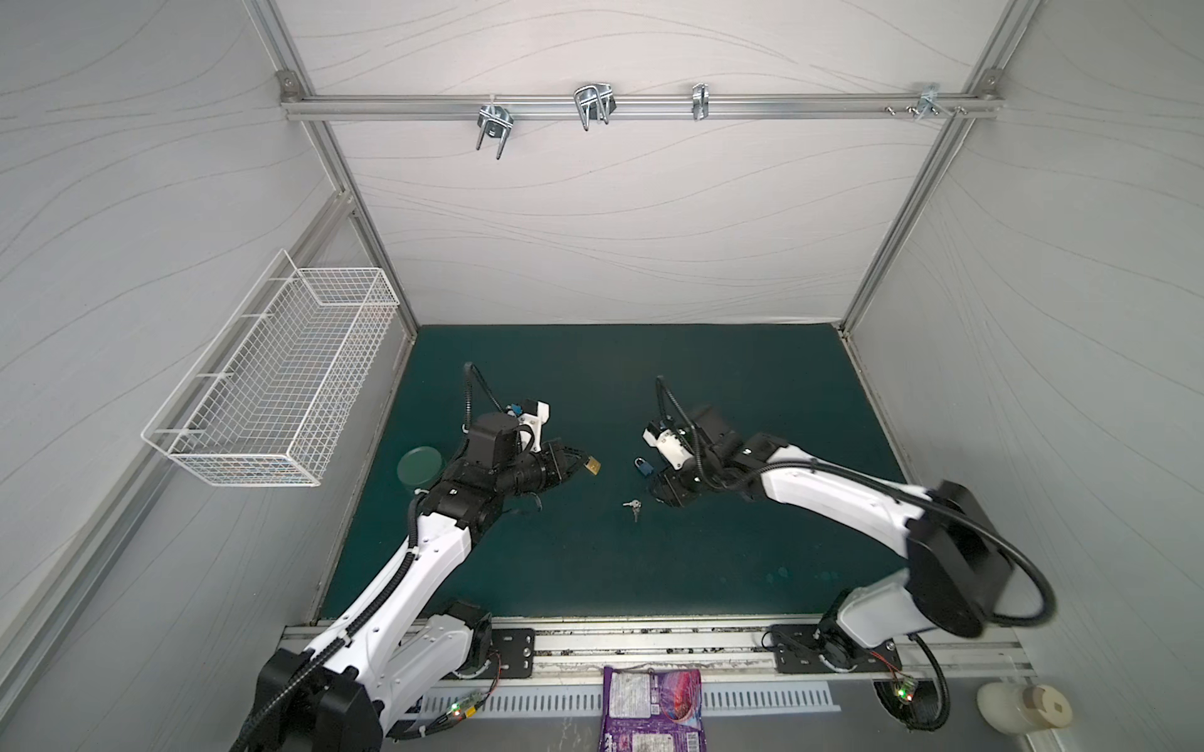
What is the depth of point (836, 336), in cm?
124.7
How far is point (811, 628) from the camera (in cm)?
77.3
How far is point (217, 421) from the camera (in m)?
0.61
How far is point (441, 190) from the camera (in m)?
0.95
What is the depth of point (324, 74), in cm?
80.0
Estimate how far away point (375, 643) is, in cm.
42.6
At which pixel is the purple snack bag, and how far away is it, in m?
(638, 706), 0.688 m
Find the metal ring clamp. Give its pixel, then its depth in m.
(700, 108), 0.797 m
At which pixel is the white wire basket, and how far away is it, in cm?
(271, 400), 69.8 cm
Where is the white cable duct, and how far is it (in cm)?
(437, 705), 70.9 cm
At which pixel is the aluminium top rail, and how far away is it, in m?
(298, 108), 0.789 m
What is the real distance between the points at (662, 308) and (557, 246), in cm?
33.4
